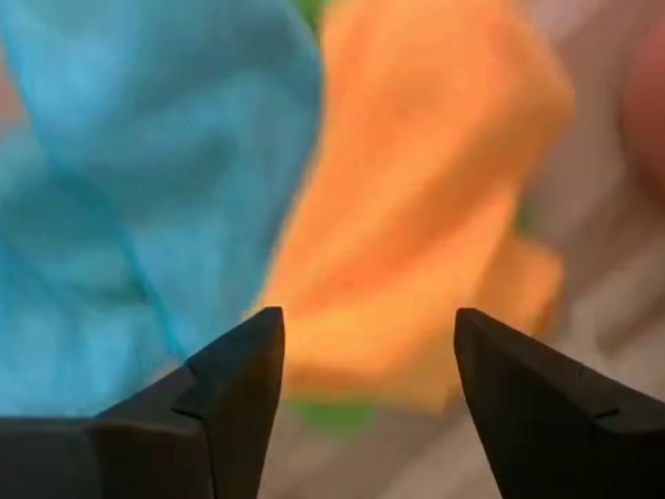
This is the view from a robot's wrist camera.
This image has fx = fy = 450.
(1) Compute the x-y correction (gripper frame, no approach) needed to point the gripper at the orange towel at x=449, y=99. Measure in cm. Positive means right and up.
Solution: (2.9, 5.3)
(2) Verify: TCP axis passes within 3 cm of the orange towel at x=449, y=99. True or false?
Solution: False.
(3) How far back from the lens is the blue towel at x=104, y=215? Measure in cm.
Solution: 18.3
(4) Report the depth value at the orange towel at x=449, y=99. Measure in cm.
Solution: 15.4
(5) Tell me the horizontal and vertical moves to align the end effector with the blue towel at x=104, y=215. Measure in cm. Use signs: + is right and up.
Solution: (-10.4, 0.8)
